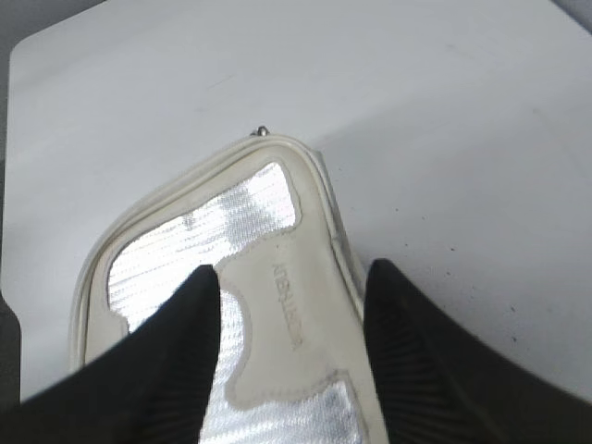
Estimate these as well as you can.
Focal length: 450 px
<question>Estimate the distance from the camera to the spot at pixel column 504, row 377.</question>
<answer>Looks like 2.8 inches.</answer>
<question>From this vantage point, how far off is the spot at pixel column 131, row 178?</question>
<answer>It's roughly 16.8 inches from the lens.</answer>
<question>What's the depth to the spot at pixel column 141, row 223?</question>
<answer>I'd say 9.3 inches.</answer>
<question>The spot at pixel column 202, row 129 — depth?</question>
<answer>It's about 16.9 inches away.</answer>
